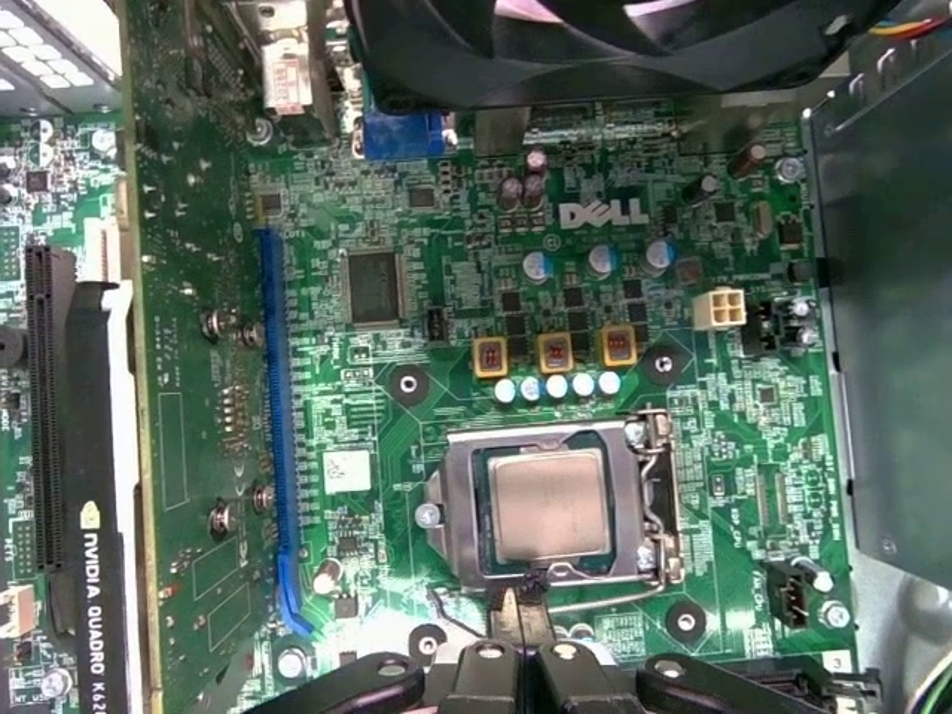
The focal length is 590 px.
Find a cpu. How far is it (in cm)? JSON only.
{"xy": [549, 507], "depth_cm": 16.6}
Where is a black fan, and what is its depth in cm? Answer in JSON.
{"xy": [595, 45], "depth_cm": 11.6}
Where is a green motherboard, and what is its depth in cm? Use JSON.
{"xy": [448, 223], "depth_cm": 17.4}
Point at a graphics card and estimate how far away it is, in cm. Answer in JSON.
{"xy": [82, 493], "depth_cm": 10.0}
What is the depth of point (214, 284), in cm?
12.9
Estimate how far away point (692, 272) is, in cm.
16.9
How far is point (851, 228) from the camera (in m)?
0.171
